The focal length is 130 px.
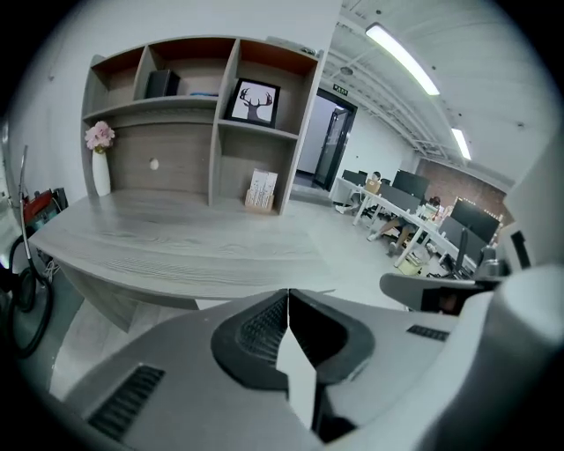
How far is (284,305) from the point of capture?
95mm

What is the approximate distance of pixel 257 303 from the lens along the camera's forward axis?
0.081 meters

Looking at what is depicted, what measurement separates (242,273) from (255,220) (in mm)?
209

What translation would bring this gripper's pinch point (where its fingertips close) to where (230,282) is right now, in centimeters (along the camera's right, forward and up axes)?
(-10.3, 10.8, -4.9)

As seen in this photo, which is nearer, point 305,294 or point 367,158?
point 305,294

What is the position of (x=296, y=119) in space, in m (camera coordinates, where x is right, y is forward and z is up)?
(0.044, 0.391, 0.370)

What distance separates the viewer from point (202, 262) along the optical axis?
0.773 feet

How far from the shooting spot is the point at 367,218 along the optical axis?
3.214 metres

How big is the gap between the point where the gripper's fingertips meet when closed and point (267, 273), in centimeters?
15.8

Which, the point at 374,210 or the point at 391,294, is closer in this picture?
the point at 391,294

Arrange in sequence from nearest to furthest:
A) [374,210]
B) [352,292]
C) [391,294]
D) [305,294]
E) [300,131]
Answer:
[305,294], [391,294], [300,131], [352,292], [374,210]

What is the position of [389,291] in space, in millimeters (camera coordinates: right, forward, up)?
(126, 125, -80)

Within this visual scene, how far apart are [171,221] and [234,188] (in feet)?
0.963

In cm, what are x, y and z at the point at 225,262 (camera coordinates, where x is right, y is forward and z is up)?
(-11.9, 25.1, -7.7)

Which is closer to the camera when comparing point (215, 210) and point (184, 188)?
point (215, 210)

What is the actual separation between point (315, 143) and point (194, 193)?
13.486 ft

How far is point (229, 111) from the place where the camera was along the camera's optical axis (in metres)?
0.319

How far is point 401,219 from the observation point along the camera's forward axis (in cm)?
201.9

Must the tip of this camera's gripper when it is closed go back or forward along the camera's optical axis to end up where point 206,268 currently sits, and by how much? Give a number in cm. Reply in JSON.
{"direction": "forward", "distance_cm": 11.7}

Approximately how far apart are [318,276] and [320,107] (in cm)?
443.8

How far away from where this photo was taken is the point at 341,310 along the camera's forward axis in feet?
0.220

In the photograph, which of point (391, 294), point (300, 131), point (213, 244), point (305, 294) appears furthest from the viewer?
point (300, 131)

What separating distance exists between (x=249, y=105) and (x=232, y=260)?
0.469 m

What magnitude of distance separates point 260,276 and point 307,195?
314.8cm

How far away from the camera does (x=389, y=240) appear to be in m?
2.377

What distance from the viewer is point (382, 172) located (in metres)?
3.344

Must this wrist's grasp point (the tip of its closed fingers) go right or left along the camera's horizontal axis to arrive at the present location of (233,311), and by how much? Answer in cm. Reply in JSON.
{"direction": "left", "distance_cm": 3.8}
